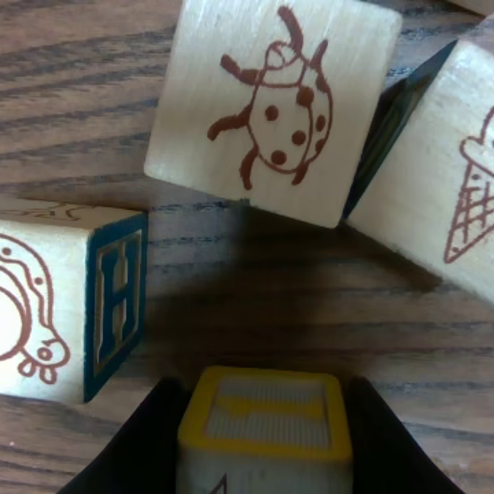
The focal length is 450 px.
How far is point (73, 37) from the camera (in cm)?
9.2
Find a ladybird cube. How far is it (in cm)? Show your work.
Location: (280, 62)
Edge pixels: (169, 64), (369, 122)
Apparent span = √((369 - 169)² + (122 - 64)²) = 208 px
True span ≈ 2.9 cm
Distance = focal length · true span / apparent span = 450 · 2.9 / 208 = 6.3 cm
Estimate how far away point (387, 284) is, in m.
0.095
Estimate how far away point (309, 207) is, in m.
0.064
